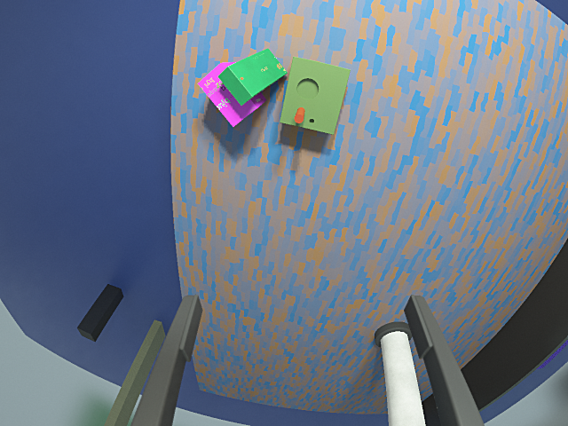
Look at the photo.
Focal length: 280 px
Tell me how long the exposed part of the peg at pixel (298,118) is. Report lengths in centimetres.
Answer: 4.7
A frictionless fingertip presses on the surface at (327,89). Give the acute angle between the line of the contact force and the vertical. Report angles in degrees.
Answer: 0
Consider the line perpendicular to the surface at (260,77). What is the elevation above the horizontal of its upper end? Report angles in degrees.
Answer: 23
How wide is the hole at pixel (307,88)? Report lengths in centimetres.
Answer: 2.6
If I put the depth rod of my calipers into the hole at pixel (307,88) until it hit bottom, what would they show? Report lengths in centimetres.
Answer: 0.5
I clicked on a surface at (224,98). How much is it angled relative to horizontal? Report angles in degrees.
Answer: 0
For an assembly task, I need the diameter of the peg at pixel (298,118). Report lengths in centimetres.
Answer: 1.0
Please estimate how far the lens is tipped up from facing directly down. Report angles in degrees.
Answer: 31
